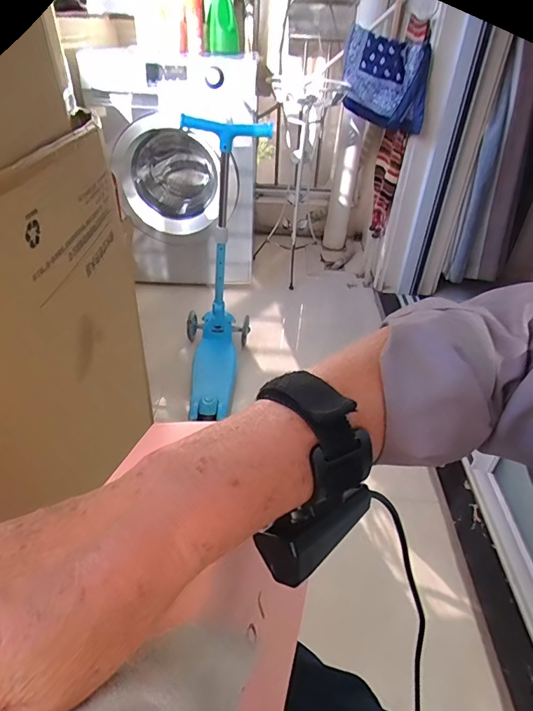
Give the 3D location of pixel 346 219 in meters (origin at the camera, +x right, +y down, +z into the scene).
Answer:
(0.368, -0.627, 2.040)

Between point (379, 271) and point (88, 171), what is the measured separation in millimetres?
1431

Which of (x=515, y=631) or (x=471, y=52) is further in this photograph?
(x=471, y=52)

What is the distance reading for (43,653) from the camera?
0.487 feet

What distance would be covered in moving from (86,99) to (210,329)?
0.87 m

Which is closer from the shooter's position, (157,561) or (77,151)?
(157,561)

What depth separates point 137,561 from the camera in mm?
169

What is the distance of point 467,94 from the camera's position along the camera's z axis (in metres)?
1.27

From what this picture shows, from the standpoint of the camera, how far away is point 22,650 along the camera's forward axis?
0.15 metres

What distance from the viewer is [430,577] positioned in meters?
0.93

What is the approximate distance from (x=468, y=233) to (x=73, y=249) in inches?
58.09

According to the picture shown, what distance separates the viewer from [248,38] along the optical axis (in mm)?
1924

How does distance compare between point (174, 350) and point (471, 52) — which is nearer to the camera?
point (471, 52)

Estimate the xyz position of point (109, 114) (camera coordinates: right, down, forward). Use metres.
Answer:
(-0.526, -0.808, 1.480)

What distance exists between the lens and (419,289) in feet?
5.75

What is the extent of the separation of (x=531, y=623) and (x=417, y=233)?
3.957 ft

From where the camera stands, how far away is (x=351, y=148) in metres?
1.85

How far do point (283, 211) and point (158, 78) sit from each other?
691 mm

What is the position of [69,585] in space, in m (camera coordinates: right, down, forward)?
(-0.071, 0.083, 0.160)

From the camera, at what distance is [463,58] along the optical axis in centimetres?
127.1

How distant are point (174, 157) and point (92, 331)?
1571 millimetres

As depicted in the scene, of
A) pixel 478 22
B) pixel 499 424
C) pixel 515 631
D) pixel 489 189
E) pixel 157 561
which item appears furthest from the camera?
pixel 489 189

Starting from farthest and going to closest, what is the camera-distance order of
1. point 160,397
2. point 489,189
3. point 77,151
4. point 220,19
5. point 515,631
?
point 160,397 → point 220,19 → point 489,189 → point 515,631 → point 77,151
